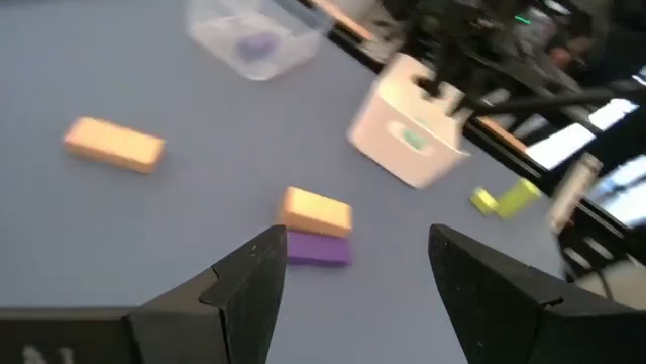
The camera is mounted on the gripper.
**Question:** left or right of the jaws: the salmon block @ <317, 211>
**Answer:** left

**Question:** left or right of the jaws: the purple block @ <318, 248>
**Answer:** left

**Question:** how much further does the gripper need to advance to be level with the purple block @ <318, 248>
(in centimetres)
**Answer:** 15.0 cm

